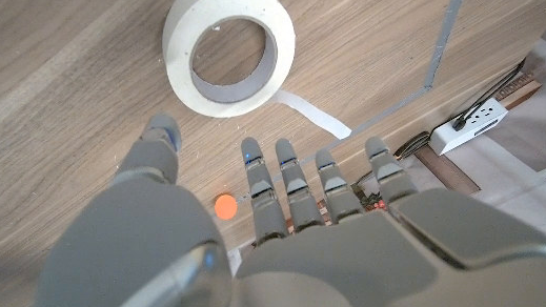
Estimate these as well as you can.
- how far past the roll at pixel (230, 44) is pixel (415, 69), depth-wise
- ~145 millimetres
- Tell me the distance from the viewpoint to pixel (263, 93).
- ~256 millimetres
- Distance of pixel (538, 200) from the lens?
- ~481 millimetres
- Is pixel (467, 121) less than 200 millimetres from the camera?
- nope
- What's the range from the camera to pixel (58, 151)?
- ~237 millimetres
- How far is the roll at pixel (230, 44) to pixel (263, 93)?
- ~54 millimetres
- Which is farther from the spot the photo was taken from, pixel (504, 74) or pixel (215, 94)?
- pixel (504, 74)
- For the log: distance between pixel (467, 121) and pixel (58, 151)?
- ~742 millimetres
